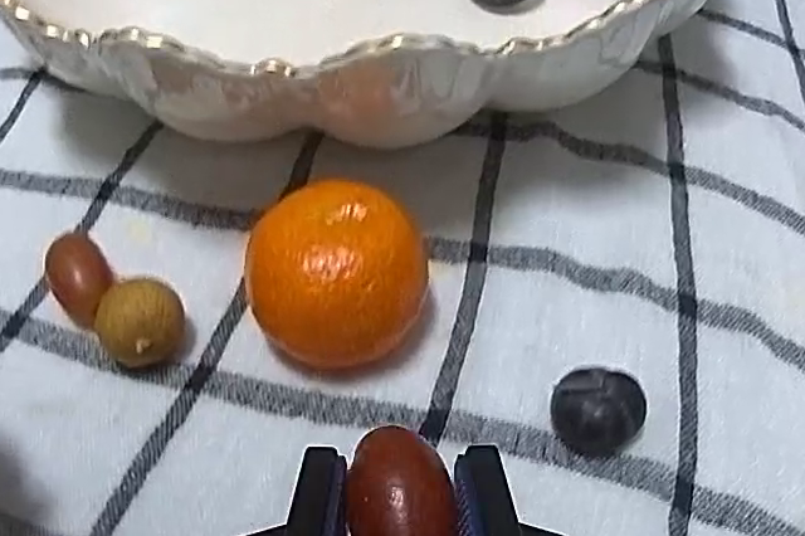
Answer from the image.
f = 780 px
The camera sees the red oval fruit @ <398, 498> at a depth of 112 mm.
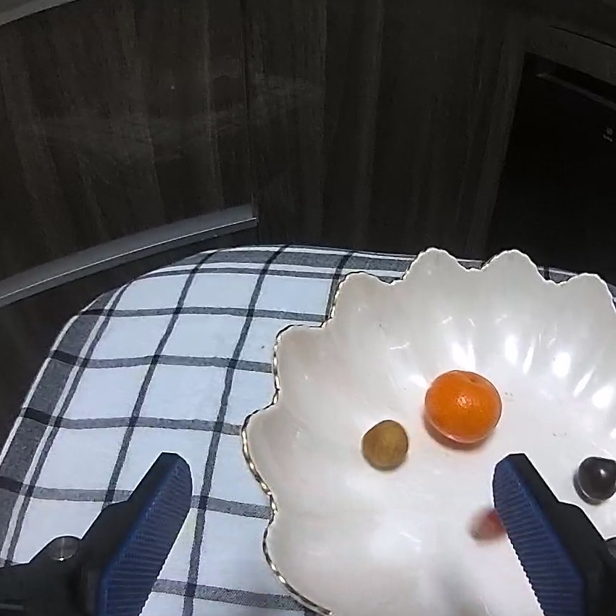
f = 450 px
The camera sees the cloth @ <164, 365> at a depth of 306 mm.
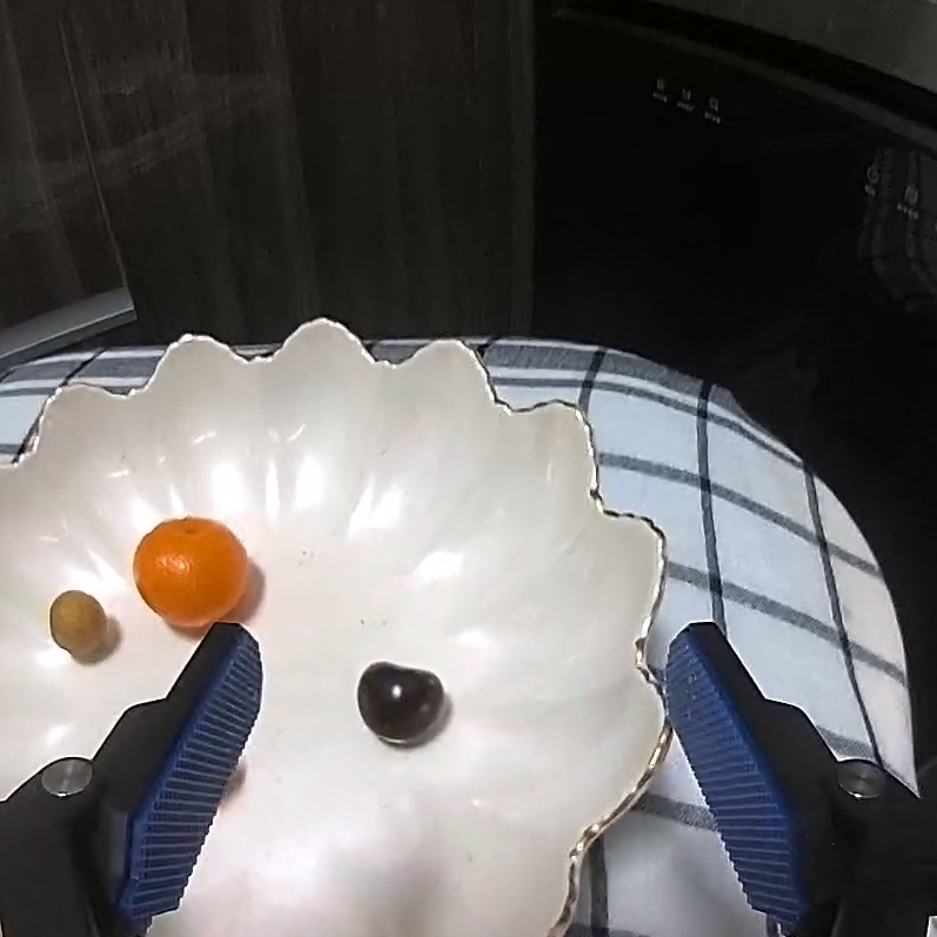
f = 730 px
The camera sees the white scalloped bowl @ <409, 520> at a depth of 299 mm.
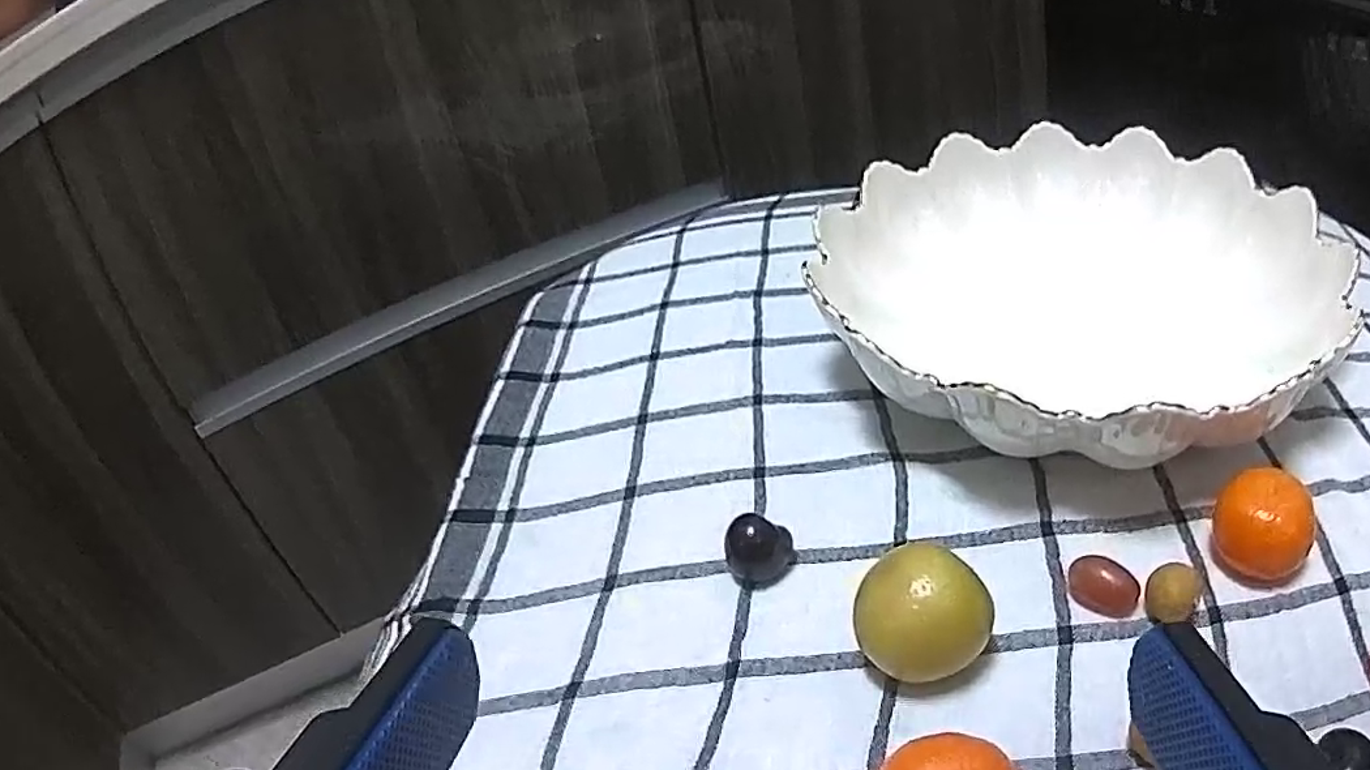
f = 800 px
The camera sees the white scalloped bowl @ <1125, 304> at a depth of 430 mm.
